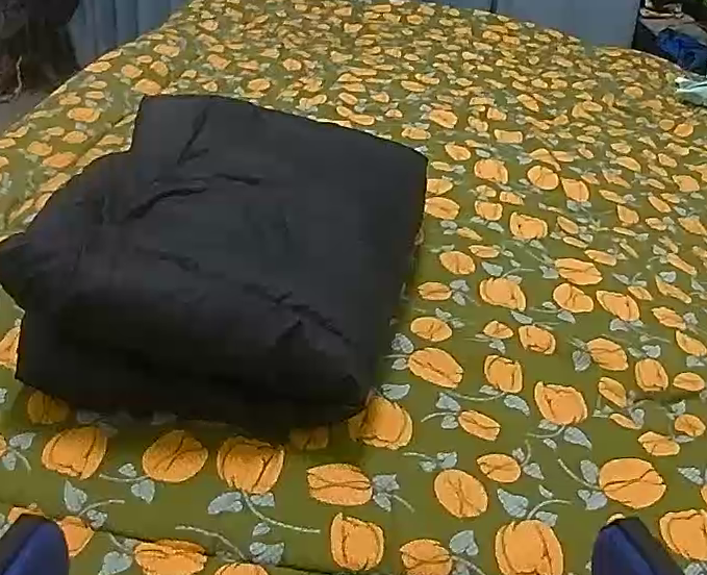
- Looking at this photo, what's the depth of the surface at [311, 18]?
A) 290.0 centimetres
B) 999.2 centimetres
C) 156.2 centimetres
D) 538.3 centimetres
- C
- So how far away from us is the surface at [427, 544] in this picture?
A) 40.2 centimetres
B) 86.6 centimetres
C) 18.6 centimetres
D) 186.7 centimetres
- A
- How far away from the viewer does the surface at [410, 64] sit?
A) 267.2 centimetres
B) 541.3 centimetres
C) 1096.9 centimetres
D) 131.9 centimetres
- D
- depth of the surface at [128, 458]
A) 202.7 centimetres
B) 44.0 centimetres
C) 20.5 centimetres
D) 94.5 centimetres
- B
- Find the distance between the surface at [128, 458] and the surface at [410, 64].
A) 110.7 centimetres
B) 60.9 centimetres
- A
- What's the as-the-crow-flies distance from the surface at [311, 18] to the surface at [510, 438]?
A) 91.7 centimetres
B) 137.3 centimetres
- B
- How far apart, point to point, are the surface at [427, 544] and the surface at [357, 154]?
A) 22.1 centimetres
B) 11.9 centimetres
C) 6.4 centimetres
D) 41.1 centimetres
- D
